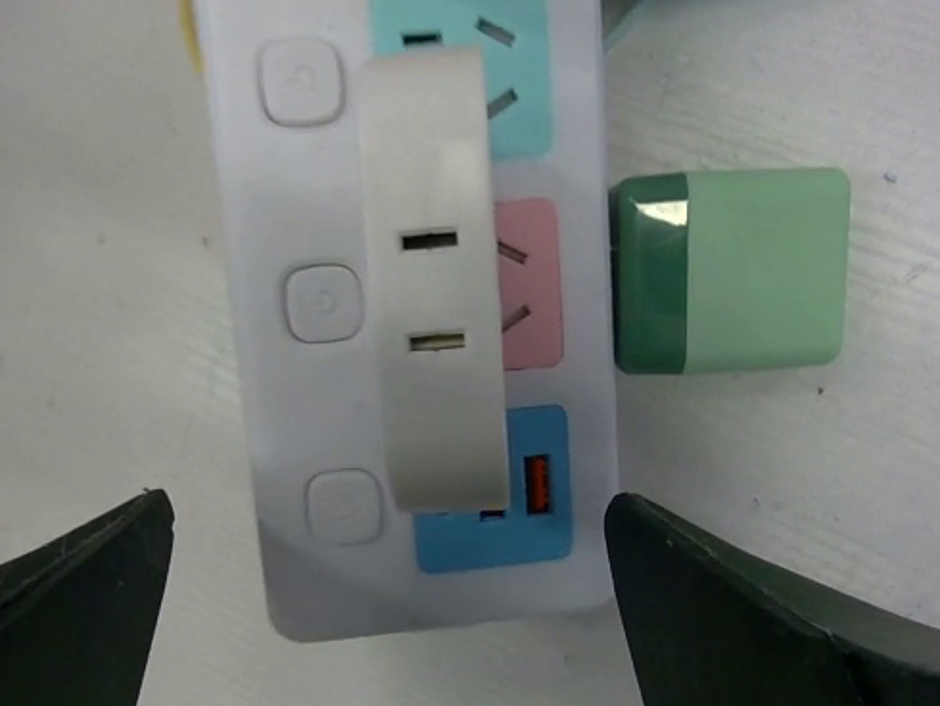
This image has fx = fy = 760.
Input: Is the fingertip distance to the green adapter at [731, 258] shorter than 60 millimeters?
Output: Nope
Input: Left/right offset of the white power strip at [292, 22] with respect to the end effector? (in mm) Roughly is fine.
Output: 18 left
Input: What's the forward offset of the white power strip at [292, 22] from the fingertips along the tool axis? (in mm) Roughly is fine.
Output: 65
